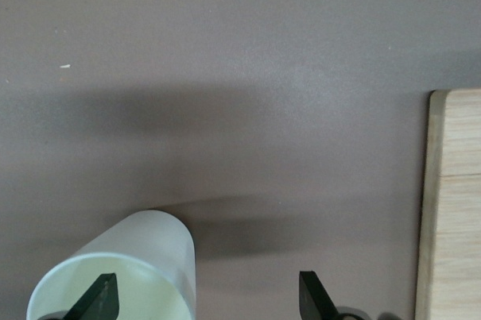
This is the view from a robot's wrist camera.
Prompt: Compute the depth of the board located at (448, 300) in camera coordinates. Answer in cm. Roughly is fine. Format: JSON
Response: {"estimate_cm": 20}

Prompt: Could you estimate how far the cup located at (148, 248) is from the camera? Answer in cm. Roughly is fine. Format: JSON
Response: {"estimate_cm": 14}

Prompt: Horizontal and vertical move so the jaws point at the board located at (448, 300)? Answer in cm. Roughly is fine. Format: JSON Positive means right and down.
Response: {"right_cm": 16, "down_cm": 3}

